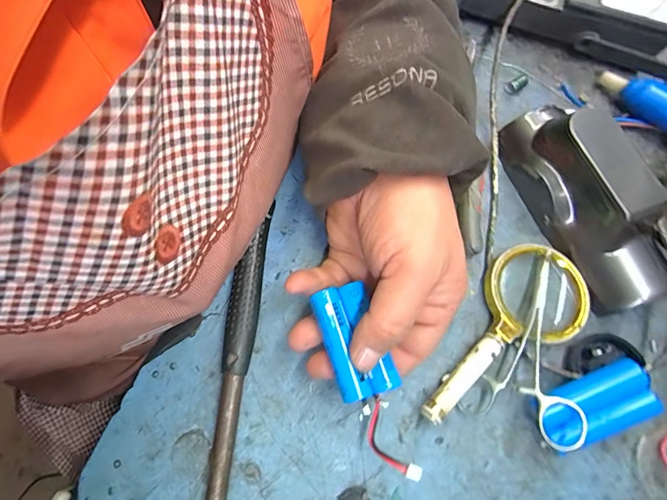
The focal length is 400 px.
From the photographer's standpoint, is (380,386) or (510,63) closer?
(380,386)

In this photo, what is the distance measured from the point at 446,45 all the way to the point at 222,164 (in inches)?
5.91

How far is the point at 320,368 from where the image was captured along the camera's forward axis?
0.797ft

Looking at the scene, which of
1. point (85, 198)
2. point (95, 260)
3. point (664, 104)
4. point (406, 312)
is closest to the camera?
point (85, 198)

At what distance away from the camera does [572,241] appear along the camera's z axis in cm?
30.7

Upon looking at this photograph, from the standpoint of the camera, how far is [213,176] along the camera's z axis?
0.595 ft

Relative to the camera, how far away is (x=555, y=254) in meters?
0.303

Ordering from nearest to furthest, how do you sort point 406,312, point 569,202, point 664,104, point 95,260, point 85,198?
1. point 85,198
2. point 95,260
3. point 406,312
4. point 569,202
5. point 664,104

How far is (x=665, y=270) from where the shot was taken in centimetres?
29.2

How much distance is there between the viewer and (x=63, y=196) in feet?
0.369

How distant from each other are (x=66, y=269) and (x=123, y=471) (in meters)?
0.171

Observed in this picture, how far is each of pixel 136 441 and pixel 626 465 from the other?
1.024ft

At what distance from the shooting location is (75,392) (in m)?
0.314

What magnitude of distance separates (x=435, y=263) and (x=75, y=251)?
16.4 centimetres

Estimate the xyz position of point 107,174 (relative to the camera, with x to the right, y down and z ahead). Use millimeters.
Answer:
(-70, -23, 117)

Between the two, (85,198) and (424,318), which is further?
(424,318)

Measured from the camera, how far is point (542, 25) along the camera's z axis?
0.360m

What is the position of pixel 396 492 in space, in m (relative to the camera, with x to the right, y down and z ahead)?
(0.037, 0.150, 0.250)

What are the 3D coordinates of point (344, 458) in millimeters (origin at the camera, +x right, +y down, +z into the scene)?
(6, 132, 255)

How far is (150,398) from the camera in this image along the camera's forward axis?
9.97 inches

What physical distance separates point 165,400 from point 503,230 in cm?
27.2

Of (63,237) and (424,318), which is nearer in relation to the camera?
(63,237)

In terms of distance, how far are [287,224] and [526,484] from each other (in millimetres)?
229
